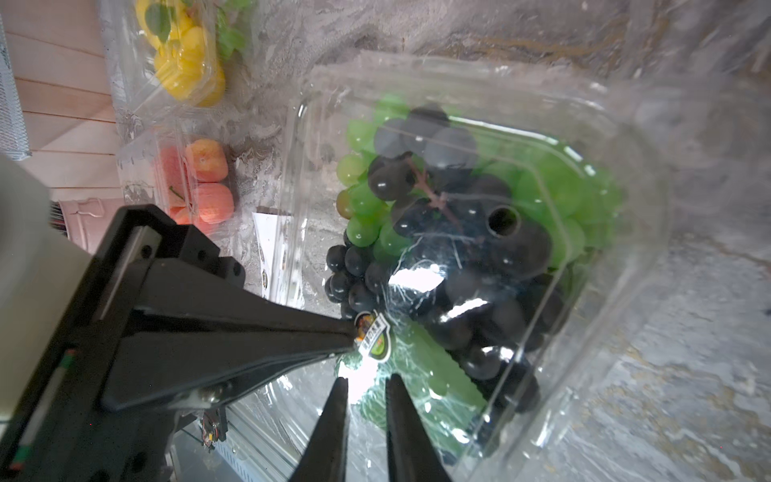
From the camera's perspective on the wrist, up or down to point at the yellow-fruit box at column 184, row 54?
up
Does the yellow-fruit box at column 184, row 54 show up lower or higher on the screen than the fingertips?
higher
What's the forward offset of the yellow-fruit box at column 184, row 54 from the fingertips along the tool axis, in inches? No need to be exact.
9
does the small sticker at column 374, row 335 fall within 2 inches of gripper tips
yes
